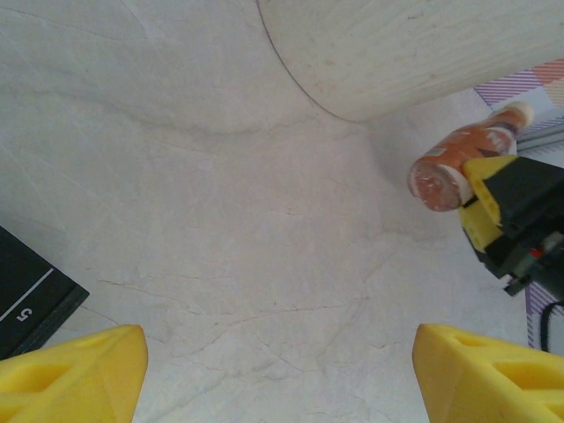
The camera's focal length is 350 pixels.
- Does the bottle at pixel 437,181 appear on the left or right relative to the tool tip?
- Right
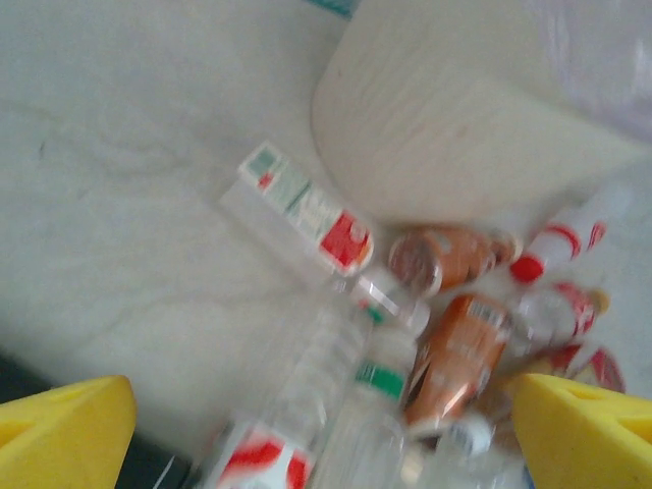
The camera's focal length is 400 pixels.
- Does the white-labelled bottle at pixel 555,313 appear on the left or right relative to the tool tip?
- Right
